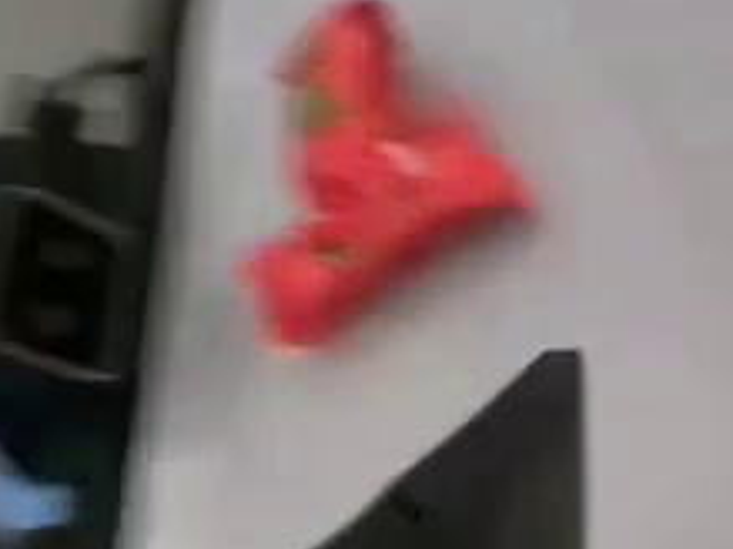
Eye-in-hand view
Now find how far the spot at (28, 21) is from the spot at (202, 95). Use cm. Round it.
roughly 9 cm

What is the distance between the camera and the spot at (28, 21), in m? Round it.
roughly 0.41 m

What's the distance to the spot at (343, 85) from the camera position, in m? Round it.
roughly 0.28 m

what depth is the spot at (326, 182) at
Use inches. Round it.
roughly 11 in

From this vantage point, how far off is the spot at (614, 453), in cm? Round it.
roughly 24 cm

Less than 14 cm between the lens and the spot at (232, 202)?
no

